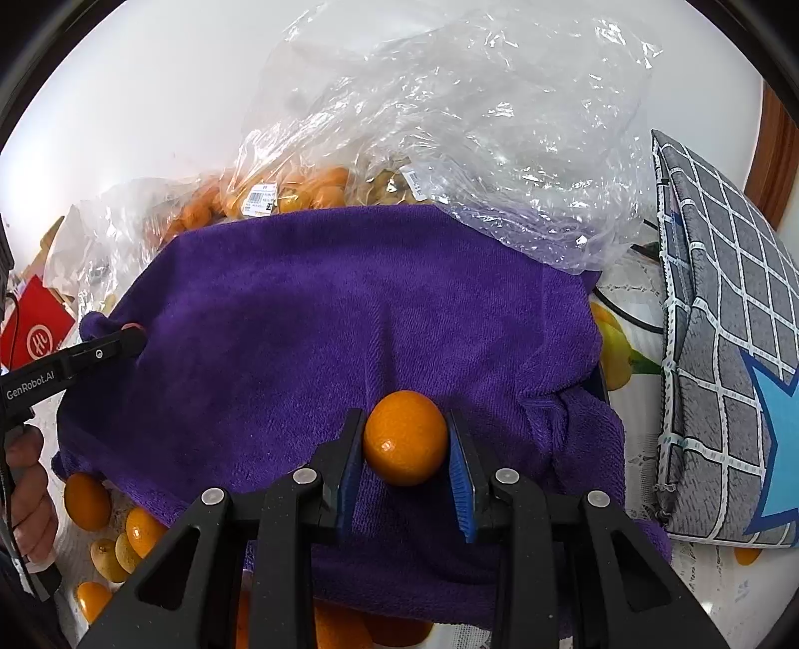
Taking min over x of the image's centre point and the purple towel located at column 278, row 323, which would be picked, the object or the centre?
The object.
Which half of the frame is the better place to drop a tool that must not touch the part of the purple towel located at column 278, row 323, left or right?
Right.
